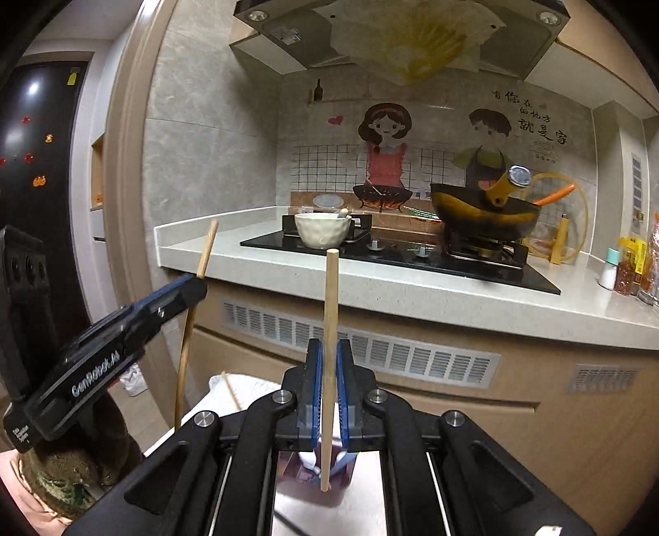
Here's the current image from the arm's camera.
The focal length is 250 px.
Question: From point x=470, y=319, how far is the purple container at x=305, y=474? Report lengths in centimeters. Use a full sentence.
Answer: The Euclidean distance from point x=470, y=319 to the purple container at x=305, y=474 measures 34.7 centimeters.

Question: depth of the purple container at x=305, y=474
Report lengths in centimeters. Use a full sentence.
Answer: The purple container at x=305, y=474 appears at a camera distance of 30.8 centimeters.

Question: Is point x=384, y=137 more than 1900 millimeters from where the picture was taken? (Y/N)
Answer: N

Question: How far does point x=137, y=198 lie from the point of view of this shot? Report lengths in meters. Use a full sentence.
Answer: Relative to the camera, point x=137, y=198 sits at a depth of 0.458 meters.

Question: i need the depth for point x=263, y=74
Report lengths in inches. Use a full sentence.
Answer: The distance from the camera to point x=263, y=74 is 29.3 inches.

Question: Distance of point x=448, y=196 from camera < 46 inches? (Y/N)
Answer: Y

